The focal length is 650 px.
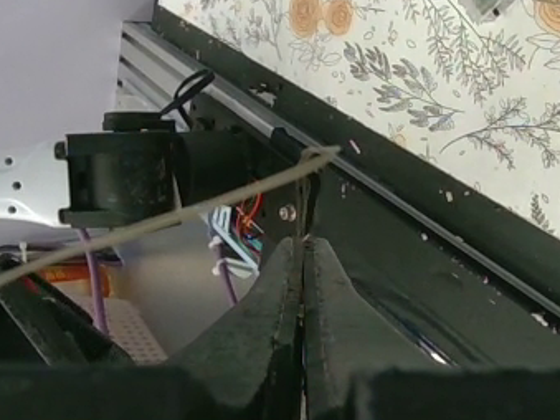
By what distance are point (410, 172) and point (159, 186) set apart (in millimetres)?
178

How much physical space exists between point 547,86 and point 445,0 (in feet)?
0.278

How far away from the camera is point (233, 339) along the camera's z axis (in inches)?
3.51

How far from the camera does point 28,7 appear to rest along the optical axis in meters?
0.697

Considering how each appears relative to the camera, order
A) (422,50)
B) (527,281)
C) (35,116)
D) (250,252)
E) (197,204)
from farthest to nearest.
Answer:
(35,116) → (250,252) → (197,204) → (422,50) → (527,281)

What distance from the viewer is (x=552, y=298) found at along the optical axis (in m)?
0.332

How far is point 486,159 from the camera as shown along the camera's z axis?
35.1 centimetres

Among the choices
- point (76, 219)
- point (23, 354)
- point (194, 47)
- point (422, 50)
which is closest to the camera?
point (23, 354)

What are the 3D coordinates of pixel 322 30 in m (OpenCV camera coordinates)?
(0.031, -0.128, 0.456)

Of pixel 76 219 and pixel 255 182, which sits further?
pixel 255 182

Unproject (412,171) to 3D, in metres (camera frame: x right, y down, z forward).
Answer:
(0.083, -0.025, 0.404)

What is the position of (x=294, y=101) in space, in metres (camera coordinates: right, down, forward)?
(0.012, -0.086, 0.511)

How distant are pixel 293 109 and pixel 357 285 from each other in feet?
0.502

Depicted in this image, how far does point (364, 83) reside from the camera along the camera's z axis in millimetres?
427

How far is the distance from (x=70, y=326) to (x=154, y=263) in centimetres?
55.7

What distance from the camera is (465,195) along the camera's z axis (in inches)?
14.62

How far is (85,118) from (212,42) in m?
0.253

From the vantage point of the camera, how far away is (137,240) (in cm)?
78.3

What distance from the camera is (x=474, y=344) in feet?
1.217

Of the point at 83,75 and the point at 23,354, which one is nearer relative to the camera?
the point at 23,354

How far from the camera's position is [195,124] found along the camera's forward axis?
23.53 inches

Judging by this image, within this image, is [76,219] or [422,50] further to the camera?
[76,219]

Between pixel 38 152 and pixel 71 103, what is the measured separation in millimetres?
339
